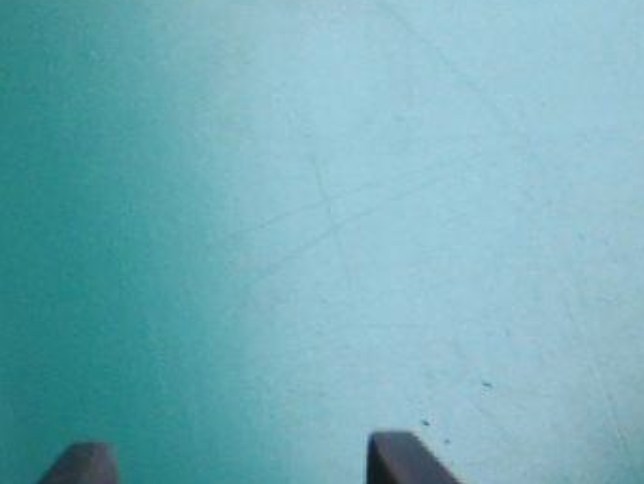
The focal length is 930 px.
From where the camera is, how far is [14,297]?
1.262 ft

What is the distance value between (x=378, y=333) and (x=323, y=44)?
0.131 m

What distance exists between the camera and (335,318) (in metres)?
0.388

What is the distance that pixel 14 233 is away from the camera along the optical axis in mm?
392

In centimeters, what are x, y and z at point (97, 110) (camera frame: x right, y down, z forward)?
(-9.9, -5.8, 40.7)

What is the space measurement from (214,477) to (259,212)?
0.367ft

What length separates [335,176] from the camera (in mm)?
403

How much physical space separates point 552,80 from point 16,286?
0.807ft

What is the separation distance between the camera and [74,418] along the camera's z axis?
37.4 centimetres

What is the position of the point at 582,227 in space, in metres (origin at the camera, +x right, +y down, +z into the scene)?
(0.107, -0.006, 0.401)

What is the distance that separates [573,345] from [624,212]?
2.37 inches

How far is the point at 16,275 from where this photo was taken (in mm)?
387

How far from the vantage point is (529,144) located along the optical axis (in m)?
0.409

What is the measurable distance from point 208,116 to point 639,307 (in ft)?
0.642

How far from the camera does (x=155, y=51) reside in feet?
1.360

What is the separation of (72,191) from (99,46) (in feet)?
0.226

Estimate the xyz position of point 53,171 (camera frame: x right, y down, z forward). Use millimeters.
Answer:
(-117, -31, 399)

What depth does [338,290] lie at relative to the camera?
0.391m
